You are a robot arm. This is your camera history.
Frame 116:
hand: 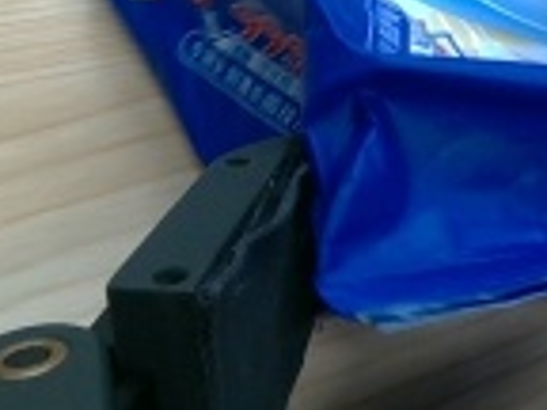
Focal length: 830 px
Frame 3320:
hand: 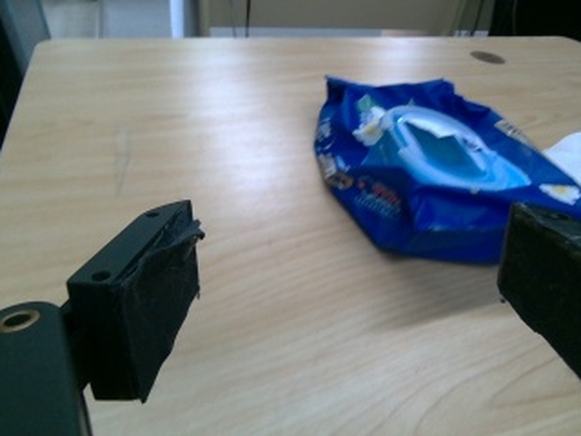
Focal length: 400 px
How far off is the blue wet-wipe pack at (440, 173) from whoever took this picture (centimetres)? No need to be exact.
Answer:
23cm
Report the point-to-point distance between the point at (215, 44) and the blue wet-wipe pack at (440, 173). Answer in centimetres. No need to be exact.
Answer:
34cm
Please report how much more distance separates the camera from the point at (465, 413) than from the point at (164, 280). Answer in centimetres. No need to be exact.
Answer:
8cm
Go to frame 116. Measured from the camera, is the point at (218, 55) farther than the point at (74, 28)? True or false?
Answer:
False
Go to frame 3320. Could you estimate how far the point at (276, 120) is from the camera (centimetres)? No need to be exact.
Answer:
34cm
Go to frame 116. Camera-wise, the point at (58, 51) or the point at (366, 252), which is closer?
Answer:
The point at (366, 252)
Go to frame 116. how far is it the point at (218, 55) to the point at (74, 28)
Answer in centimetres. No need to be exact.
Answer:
4cm
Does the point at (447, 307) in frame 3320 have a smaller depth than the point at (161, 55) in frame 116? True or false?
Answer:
False
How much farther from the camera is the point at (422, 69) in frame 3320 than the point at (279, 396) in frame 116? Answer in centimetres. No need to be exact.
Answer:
38cm
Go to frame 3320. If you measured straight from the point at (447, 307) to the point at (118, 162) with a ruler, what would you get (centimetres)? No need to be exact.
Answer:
23cm
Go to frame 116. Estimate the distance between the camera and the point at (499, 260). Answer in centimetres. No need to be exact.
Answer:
8cm
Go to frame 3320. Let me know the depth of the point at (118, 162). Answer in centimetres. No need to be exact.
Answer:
27cm
